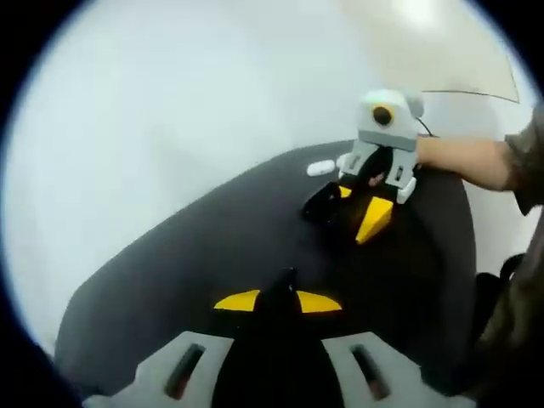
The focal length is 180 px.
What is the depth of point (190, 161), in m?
0.581
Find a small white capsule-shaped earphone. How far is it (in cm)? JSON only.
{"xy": [321, 168], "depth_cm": 35.3}
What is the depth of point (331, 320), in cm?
7.2
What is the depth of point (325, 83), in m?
0.559
